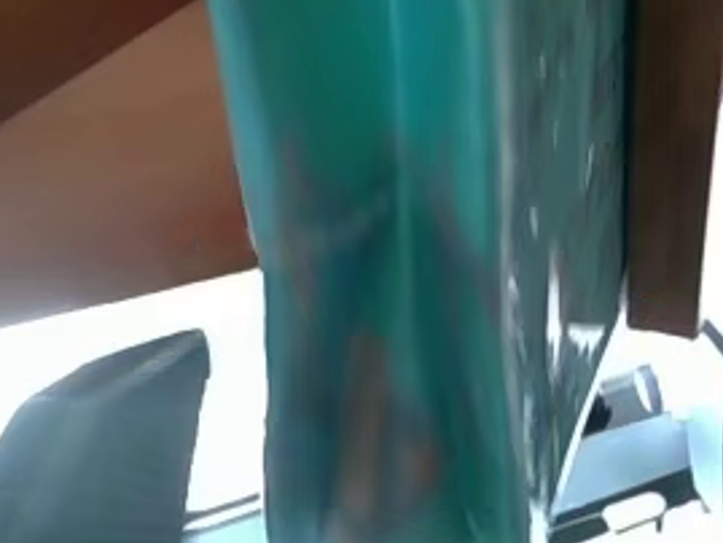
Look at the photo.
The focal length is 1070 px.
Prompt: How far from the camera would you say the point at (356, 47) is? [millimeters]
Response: 74 millimeters

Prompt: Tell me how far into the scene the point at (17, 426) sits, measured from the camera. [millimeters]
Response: 79 millimeters

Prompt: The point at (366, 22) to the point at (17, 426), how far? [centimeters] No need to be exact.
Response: 4 centimeters

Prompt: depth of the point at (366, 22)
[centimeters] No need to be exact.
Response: 7 centimeters

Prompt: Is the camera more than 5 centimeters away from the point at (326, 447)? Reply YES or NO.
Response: YES

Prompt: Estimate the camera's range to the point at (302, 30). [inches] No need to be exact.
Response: 3 inches

